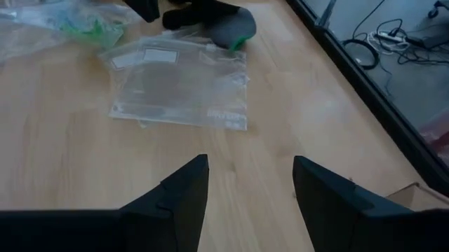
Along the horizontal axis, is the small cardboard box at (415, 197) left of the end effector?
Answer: no
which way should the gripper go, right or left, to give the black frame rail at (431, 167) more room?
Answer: left
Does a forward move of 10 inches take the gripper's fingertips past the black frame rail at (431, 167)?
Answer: yes
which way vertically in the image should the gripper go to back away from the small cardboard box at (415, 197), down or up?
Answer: up
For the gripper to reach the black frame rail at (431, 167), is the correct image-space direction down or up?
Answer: down
